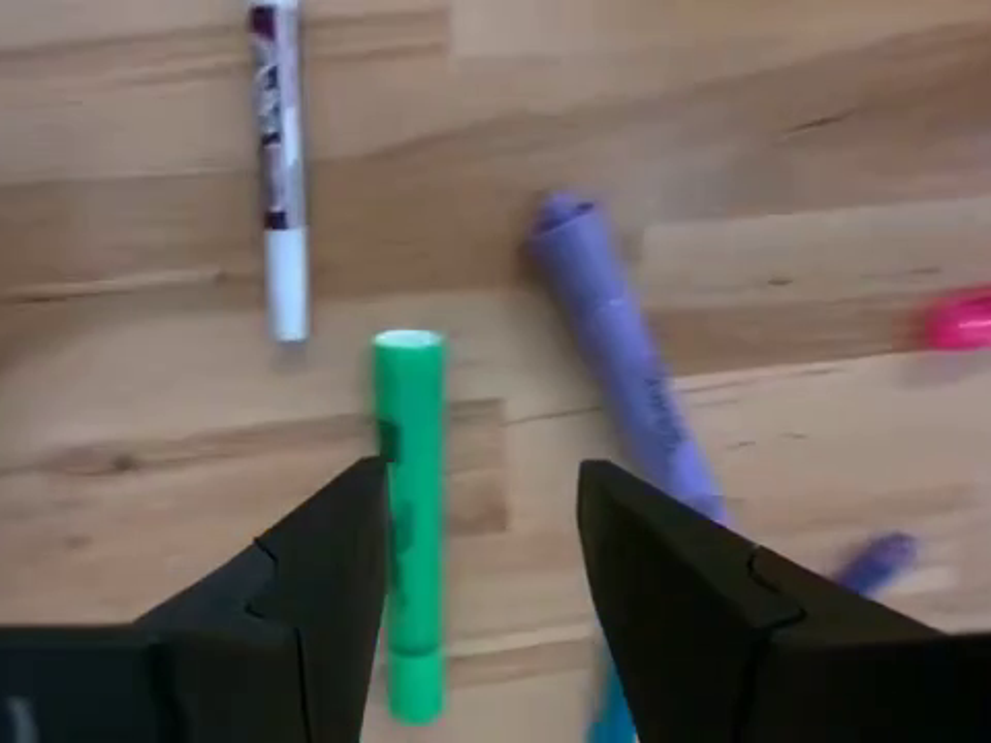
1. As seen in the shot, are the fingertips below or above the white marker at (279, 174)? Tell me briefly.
The fingertips appear below the white marker at (279, 174) in the shot.
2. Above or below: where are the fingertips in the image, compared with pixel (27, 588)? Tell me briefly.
The fingertips appear above pixel (27, 588) in the image.
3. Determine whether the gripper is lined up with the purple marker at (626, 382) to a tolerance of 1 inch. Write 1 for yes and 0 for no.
0
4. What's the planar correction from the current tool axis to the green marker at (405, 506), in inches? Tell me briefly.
Move 0.7 inches to the left and 1.6 inches down.
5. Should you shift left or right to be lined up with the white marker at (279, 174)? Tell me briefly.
Left.
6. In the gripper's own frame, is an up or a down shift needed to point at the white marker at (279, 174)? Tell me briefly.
Go up.
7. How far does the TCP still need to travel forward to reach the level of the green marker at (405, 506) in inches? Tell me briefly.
Roughly 2.5 inches ahead of the tips.
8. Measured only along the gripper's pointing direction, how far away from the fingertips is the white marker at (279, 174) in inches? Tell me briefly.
2.6 inches.
